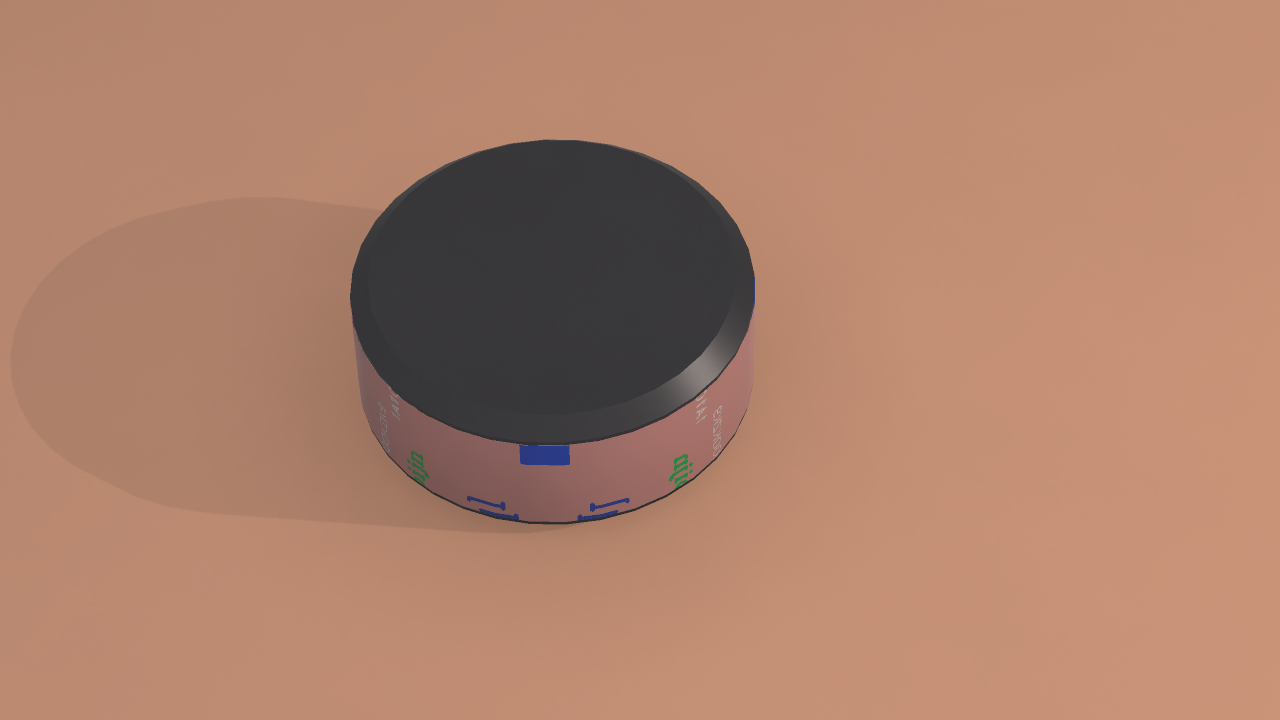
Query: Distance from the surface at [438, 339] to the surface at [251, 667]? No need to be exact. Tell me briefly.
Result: Roughly 3 inches.
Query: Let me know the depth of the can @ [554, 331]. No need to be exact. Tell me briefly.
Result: Estimated at 30 inches.
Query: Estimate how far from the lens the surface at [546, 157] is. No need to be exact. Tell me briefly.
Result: Around 31 inches.
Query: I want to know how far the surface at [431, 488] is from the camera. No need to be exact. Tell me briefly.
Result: I'd estimate 31 inches.
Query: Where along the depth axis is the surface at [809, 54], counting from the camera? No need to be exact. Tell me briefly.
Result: I'd estimate 34 inches.
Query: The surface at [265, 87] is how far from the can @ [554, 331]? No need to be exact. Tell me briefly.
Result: They're about 5 inches apart.
